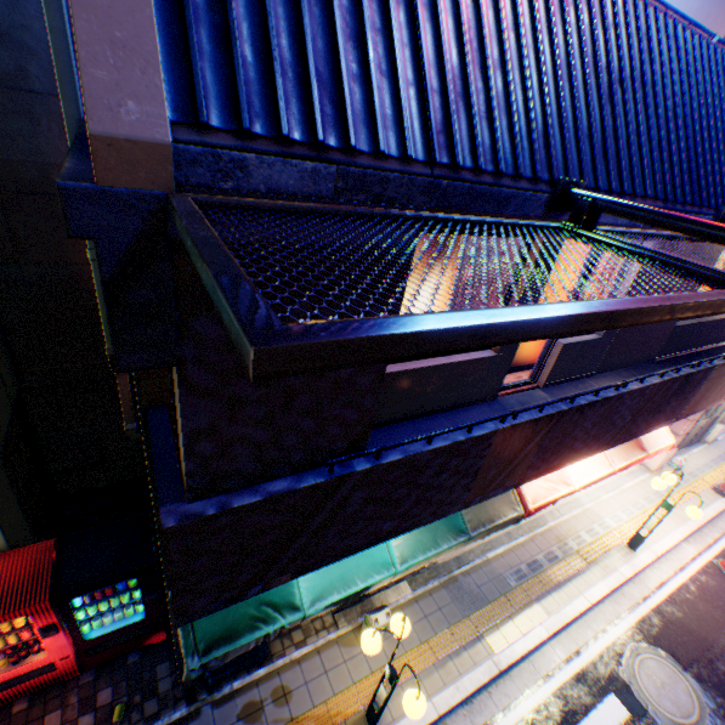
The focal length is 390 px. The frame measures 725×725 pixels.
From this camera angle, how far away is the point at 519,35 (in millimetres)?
2390

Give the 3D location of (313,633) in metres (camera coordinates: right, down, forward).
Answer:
(-0.86, 4.74, 6.82)

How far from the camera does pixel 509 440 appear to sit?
3938 mm

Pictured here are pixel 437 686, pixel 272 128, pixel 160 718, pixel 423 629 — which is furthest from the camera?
pixel 423 629

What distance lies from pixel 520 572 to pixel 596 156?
8499mm

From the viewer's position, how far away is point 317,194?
1.81 meters

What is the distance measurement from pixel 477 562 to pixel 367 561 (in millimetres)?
4528

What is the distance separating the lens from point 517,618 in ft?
25.1

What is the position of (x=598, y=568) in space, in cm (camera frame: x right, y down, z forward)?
(535, 469, 894)

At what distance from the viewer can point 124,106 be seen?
1286 millimetres

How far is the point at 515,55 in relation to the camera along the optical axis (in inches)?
94.3

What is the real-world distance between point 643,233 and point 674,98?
1424 millimetres

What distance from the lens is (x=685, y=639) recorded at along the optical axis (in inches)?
320

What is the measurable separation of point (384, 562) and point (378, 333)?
5211mm

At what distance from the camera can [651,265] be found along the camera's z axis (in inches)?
84.9

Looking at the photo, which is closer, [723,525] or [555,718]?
[555,718]

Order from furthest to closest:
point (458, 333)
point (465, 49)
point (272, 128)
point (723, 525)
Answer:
point (723, 525)
point (465, 49)
point (272, 128)
point (458, 333)

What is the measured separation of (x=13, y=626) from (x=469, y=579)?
7498mm

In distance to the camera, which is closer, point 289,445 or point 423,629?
point 289,445

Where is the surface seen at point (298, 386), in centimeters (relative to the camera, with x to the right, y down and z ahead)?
(-40, 15, 237)

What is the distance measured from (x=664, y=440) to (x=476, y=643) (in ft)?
19.9

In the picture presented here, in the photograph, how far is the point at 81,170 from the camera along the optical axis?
1.49 m

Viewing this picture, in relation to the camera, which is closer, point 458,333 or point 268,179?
point 458,333
